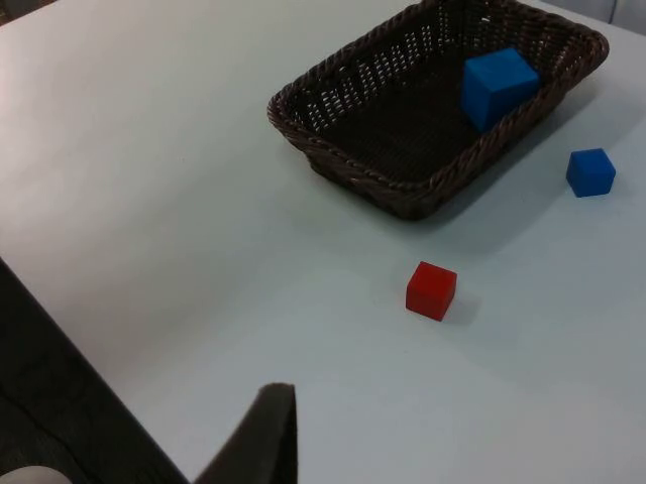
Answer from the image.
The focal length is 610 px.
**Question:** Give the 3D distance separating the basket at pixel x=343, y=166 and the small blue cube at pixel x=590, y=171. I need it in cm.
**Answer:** ~20.9 cm.

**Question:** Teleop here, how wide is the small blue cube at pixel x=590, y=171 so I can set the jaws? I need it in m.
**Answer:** ~0.040 m.

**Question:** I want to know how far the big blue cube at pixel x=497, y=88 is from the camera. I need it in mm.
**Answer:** ~545 mm.

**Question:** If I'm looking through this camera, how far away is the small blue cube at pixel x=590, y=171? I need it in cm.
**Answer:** ~52.0 cm.

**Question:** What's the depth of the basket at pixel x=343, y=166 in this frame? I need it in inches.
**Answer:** ~19.6 in.

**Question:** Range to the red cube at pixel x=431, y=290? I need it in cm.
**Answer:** ~45.1 cm.

